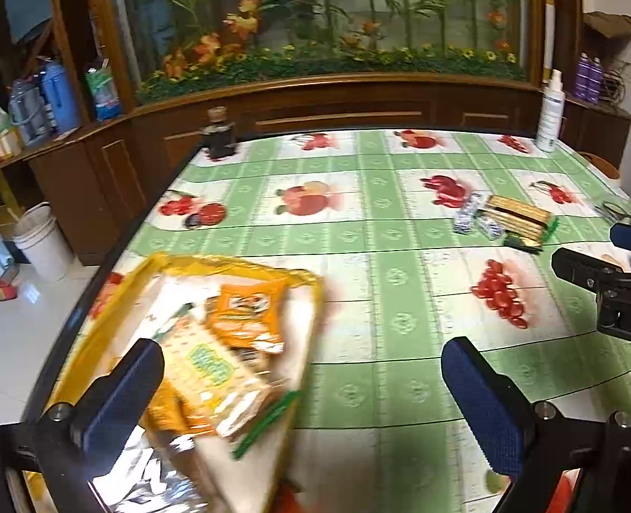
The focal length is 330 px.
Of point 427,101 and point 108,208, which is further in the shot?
point 108,208

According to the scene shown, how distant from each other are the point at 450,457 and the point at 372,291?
0.570 ft

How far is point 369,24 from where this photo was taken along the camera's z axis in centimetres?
104.4

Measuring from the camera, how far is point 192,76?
1.130 metres

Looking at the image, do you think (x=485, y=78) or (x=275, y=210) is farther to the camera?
(x=485, y=78)

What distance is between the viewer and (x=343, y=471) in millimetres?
195

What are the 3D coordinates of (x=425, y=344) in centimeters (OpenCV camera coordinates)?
(9.5, 7.6, 26.8)

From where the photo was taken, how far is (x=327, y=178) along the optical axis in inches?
19.33

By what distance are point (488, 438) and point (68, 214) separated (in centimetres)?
180.6

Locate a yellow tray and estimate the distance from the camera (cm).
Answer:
(297, 275), 29.4 cm

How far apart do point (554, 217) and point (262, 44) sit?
1.200 m

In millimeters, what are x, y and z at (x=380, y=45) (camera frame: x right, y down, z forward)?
(264, -826, 1087)

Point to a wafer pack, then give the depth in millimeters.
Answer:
[519,214], 348 millimeters

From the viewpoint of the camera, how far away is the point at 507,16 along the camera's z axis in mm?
948

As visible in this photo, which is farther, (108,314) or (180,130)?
(180,130)

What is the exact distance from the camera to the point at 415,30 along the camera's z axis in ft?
3.453

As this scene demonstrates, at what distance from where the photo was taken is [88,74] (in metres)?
1.023

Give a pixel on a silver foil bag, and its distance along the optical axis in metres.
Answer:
(158,498), 0.147 metres

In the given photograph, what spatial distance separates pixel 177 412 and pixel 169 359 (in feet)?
0.126

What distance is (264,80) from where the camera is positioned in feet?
3.778
